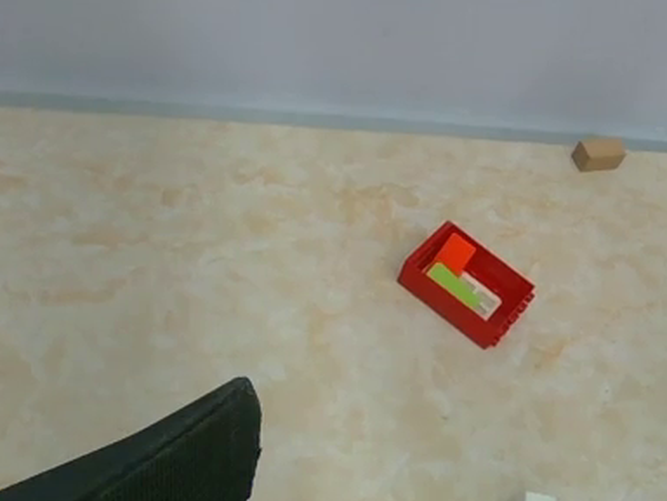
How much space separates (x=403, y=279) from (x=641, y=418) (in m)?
0.238

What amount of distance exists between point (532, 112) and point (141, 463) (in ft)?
2.462

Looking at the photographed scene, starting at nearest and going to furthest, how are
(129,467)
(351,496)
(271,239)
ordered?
(129,467) < (351,496) < (271,239)

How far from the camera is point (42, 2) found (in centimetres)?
64.5

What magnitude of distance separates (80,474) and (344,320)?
1.697 feet

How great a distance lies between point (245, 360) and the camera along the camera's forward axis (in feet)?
1.906

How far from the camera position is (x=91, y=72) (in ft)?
2.309

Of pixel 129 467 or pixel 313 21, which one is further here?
pixel 313 21

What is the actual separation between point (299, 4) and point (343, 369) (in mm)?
310

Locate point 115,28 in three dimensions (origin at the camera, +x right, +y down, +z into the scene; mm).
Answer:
(-172, -179, 669)

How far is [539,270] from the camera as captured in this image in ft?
2.243

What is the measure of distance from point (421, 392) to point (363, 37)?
12.73 inches

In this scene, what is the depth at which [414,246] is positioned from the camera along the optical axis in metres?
0.673

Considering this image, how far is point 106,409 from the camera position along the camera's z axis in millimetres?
543

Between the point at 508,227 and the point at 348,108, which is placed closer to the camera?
the point at 508,227

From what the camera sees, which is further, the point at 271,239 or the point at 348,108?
the point at 348,108

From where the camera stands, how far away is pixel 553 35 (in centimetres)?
71.2

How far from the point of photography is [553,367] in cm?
62.2

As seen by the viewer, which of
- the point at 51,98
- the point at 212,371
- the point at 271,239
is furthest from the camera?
the point at 51,98

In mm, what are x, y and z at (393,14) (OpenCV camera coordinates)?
(56, -208, 678)

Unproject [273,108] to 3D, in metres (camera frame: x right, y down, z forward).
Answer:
(-0.052, -0.133, 0.743)

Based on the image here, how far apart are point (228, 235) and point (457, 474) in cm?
26.8

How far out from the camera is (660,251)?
2.389 ft
